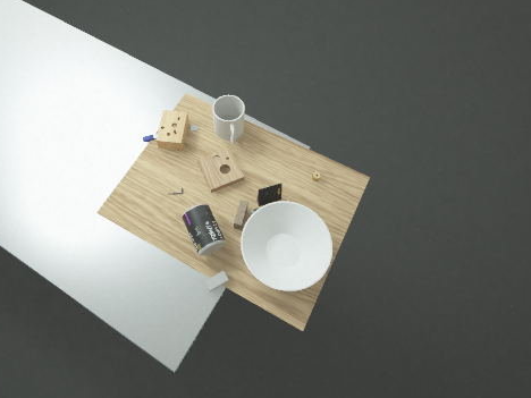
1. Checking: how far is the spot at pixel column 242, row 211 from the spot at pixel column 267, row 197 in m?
0.080 meters
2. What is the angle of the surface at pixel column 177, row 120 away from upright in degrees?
87°
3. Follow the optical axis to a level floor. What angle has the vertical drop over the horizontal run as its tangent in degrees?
67°
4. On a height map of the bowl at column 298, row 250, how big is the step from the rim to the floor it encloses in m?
0.061 meters
